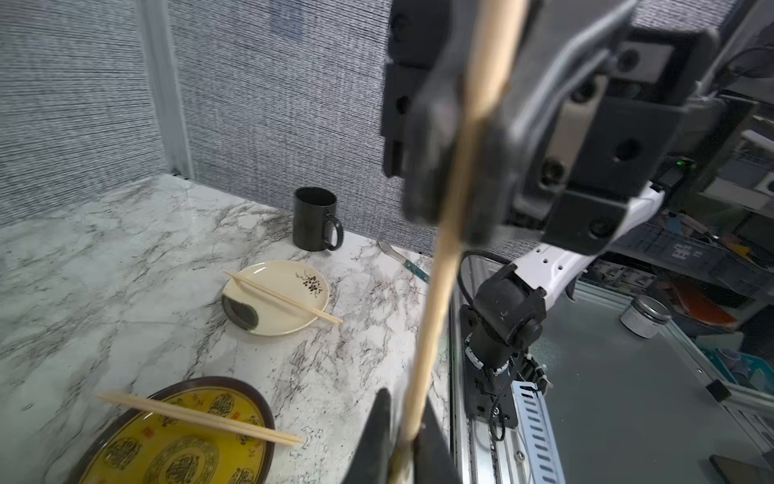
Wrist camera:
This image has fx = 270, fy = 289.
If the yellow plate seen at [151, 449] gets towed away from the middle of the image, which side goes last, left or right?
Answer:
right
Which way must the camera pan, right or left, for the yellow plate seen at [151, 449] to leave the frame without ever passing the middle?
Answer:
right
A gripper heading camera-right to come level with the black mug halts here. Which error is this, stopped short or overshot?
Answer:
overshot
